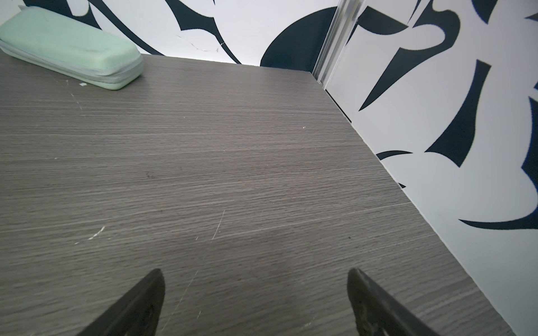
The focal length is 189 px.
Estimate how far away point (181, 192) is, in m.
0.184
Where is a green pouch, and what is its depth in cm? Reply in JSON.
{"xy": [69, 46], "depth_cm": 23.4}
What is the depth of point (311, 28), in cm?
40.1
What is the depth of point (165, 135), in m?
0.227
